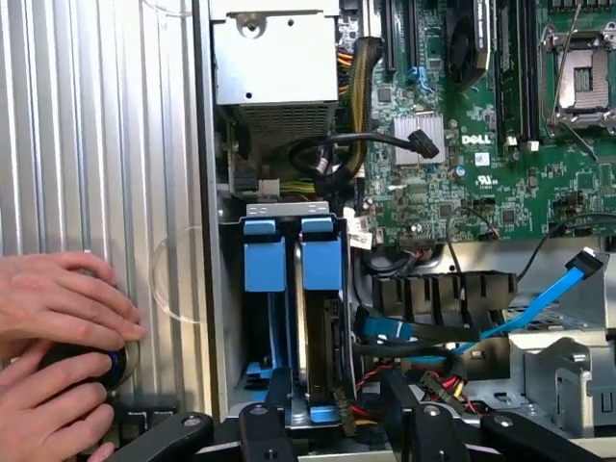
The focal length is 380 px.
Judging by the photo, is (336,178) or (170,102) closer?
(336,178)

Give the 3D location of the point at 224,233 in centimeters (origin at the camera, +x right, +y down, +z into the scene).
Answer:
(-4.5, -0.1, 20.9)

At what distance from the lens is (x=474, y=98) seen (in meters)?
0.350

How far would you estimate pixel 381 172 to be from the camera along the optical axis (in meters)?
0.349

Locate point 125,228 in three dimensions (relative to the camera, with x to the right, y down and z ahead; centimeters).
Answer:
(-17.8, -0.7, 36.9)

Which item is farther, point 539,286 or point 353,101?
point 539,286

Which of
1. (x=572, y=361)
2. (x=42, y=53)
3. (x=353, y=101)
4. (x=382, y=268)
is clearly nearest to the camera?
(x=572, y=361)

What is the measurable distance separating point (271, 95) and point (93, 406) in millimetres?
287

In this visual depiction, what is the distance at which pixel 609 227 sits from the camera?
0.355 metres

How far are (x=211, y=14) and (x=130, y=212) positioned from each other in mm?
234

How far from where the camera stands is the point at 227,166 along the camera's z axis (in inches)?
8.94

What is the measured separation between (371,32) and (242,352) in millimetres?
291

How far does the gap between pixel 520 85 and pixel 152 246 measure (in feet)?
1.193

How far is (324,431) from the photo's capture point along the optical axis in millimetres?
209

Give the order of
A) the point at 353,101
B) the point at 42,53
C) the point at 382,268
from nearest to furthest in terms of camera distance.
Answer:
the point at 353,101 < the point at 382,268 < the point at 42,53

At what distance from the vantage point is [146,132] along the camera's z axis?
368 mm

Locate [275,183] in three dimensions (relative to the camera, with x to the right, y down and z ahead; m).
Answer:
(-0.022, -0.036, 0.263)

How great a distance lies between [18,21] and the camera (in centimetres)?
36.1

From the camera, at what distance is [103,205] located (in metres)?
0.368

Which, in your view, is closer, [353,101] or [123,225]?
[353,101]

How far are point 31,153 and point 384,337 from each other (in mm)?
380

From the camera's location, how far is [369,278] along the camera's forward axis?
36.0 cm

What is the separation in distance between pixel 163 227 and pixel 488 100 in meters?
0.332
